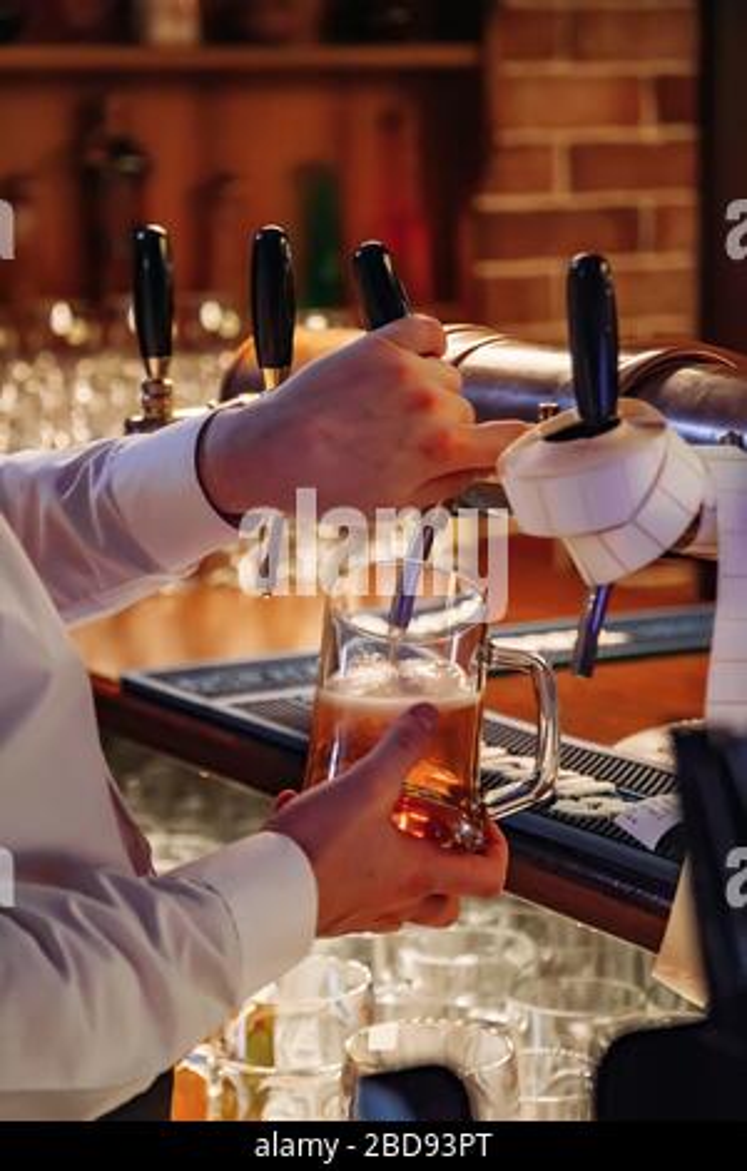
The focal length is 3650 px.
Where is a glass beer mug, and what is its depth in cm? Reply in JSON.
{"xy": [414, 678], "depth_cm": 221.4}
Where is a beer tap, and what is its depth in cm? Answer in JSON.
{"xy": [593, 404], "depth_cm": 198.5}
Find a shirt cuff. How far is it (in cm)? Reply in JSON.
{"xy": [262, 903], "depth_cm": 205.4}
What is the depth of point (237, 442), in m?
2.252
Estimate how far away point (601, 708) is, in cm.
276.9
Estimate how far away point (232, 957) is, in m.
2.051
